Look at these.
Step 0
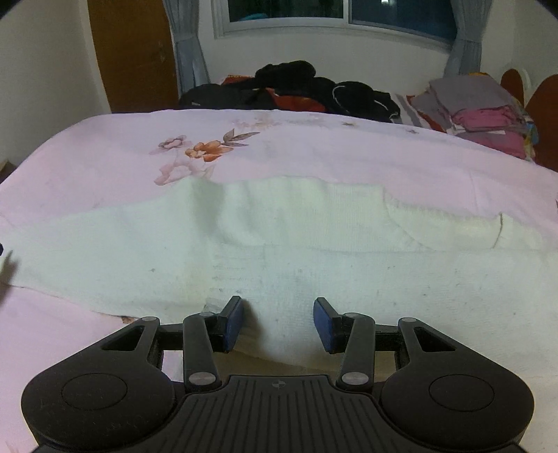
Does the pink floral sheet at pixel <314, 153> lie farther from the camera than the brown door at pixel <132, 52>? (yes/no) No
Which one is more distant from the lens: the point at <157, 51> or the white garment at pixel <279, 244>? The point at <157, 51> is further away.
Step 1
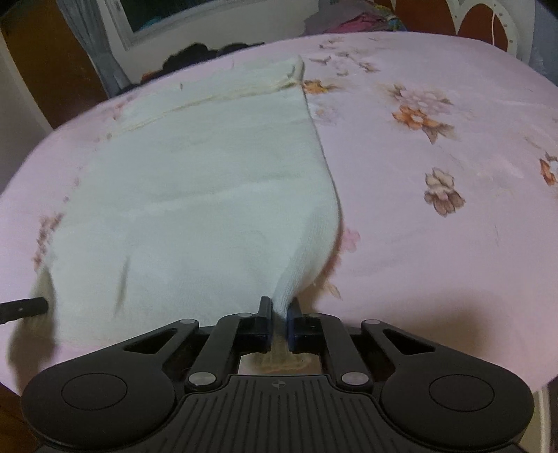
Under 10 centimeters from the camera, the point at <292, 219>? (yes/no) No
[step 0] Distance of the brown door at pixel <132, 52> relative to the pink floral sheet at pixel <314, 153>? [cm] Close to 221 centimeters.
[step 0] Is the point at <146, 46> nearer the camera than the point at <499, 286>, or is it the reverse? The nearer one is the point at <499, 286>.
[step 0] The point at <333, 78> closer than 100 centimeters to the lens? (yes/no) No
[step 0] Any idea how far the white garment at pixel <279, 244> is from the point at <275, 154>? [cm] approx 13 centimeters
